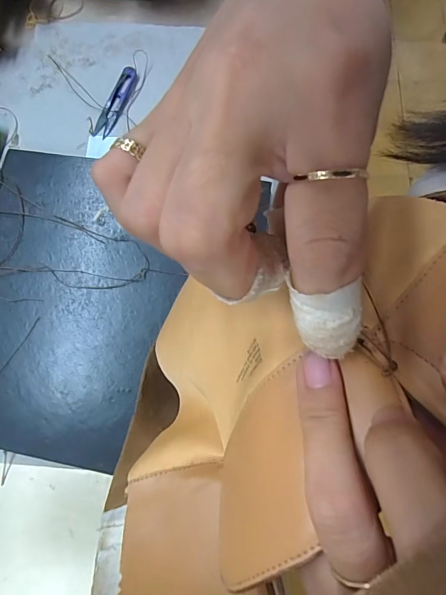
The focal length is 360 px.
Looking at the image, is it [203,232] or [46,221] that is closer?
[203,232]

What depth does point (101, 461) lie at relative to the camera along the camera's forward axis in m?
0.34

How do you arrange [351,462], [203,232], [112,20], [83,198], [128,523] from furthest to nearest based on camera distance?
[112,20] > [83,198] > [128,523] > [351,462] > [203,232]

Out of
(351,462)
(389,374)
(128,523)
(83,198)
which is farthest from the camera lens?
(83,198)

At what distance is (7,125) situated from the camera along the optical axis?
16.19 inches

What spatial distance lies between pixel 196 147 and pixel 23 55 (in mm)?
508

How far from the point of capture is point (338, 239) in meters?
0.09

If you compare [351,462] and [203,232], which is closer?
[203,232]

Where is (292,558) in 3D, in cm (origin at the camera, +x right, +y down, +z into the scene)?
(2.0, 7.8, 12.5)

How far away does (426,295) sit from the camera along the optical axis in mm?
127

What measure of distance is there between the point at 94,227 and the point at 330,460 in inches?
13.11

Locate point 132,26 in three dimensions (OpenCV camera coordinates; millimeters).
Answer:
(-122, -365, 436)

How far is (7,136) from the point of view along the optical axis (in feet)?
1.35

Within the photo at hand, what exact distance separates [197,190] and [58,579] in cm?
40.7

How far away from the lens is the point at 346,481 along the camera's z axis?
10.8cm

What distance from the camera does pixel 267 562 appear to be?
0.13 meters

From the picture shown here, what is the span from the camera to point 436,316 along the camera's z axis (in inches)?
4.95

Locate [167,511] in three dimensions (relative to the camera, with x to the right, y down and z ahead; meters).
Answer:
(-0.027, 0.099, 0.187)

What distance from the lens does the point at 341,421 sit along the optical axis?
0.12 meters

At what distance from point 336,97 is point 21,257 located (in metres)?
0.37

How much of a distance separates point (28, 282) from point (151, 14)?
1.318 feet

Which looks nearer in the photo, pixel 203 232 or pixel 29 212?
pixel 203 232
